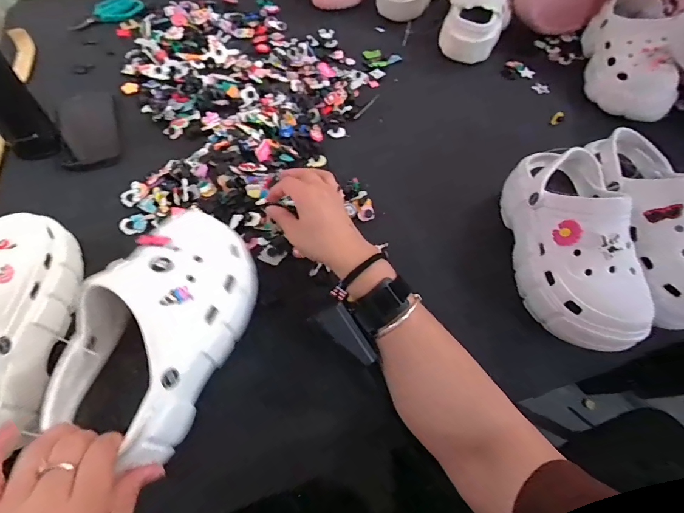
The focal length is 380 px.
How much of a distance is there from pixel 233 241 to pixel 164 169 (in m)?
0.22

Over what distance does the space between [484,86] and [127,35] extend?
0.68m

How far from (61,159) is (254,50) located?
370mm

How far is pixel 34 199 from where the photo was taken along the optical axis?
502 mm

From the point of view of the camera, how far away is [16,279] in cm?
37.0

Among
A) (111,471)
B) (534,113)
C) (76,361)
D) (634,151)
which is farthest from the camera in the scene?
(534,113)

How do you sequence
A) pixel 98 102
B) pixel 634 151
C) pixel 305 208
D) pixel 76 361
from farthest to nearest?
pixel 98 102
pixel 634 151
pixel 305 208
pixel 76 361

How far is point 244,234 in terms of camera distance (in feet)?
1.64

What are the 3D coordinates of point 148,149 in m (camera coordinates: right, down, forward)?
(-0.289, -0.160, 0.573)

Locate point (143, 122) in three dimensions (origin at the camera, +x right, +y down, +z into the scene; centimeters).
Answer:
(-31.0, -20.9, 59.9)

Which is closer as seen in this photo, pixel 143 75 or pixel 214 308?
pixel 214 308

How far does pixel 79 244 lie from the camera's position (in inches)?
18.41

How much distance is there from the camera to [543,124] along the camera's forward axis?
0.66m

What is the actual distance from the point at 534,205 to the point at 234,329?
1.197 ft

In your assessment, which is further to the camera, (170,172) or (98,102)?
(98,102)

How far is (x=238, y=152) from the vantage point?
1.778 feet

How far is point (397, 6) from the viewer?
741 millimetres

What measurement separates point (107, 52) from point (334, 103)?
0.43 m

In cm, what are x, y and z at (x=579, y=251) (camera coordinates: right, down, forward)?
(25.0, -0.5, 40.4)

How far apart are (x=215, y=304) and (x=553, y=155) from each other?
17.77 inches

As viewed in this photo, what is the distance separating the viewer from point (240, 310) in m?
0.39

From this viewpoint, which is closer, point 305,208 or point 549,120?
point 305,208

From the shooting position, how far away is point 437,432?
0.36 metres
